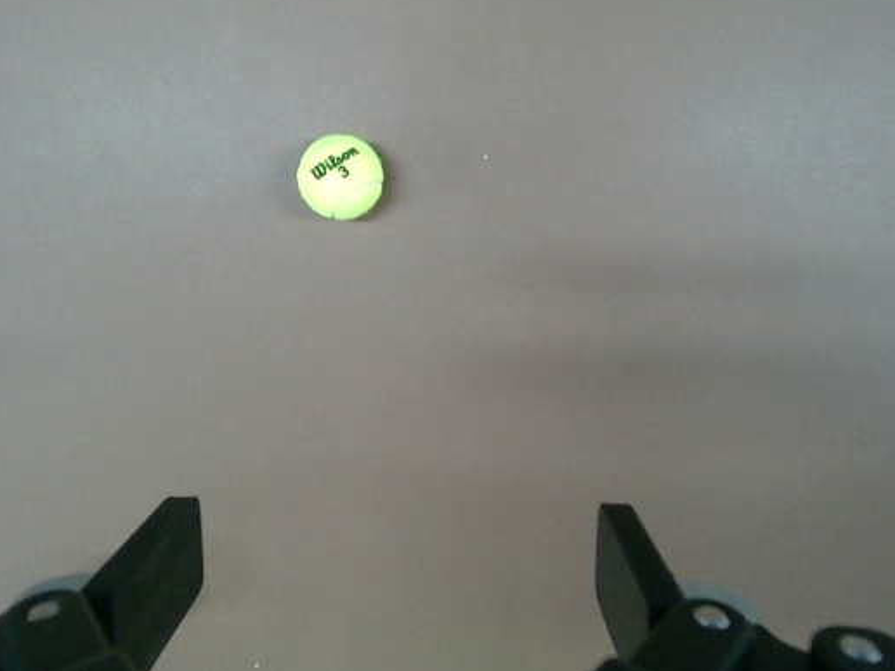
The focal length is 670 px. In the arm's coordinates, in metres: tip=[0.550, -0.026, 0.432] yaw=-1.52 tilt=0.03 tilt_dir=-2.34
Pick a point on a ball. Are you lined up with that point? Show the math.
Ball: pixel (339, 167)
Going straight down, the gripper lands at: (422, 304)
Offset right in the image ≈ -0.061 m
Offset up in the image ≈ 0.117 m
Image right, in the arm's axes = (cos(yaw), sin(yaw)) = (cos(-1.52), sin(-1.52)) = (0.051, -0.999)
Image up, in the arm's axes = (-sin(yaw), cos(yaw)) = (0.999, 0.051)
Move = offset right × image right + offset up × image up = -0.061 × (0.051, -0.999) + 0.117 × (0.999, 0.051) = (0.114, 0.067) m
New position = tip + move = (0.550, -0.026) + (0.114, 0.067) = (0.664, 0.041) m
Distance to move = √(0.114² + 0.067²) = 0.132 m
Lined up (within 0.02 m)? 0.132 ≥ 0.02, so no
